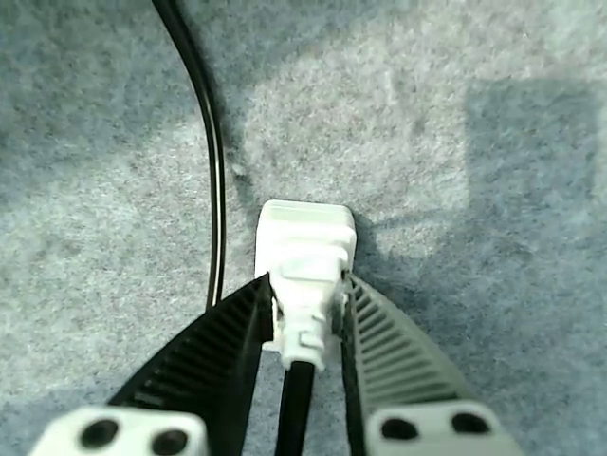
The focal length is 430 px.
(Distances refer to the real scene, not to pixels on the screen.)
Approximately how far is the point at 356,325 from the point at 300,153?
0.064 meters

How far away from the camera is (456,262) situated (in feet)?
0.518

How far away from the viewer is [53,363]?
187 millimetres

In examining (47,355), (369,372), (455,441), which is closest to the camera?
(455,441)

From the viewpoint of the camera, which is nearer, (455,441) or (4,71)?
(455,441)

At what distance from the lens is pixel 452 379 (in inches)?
3.36

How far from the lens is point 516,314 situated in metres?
0.166

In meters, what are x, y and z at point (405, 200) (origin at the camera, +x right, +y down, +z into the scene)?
(0.035, -0.009, 0.149)

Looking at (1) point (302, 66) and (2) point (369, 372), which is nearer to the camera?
(2) point (369, 372)

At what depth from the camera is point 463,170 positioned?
0.143m

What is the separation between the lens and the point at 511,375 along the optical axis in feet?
0.591

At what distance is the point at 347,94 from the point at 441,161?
3.8cm

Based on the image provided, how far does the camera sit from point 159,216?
15.5cm

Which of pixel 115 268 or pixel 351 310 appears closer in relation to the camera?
pixel 351 310

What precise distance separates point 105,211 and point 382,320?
0.352 ft

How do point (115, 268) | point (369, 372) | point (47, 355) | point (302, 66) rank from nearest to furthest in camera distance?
point (369, 372) → point (302, 66) → point (115, 268) → point (47, 355)

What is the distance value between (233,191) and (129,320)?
0.073 m

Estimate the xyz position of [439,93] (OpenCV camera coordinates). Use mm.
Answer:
(42, -42, 133)

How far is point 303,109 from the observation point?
13.8 centimetres

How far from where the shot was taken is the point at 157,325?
17.6cm

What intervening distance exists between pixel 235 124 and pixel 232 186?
0.022 metres

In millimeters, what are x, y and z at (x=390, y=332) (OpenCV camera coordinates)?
(20, 25, 102)
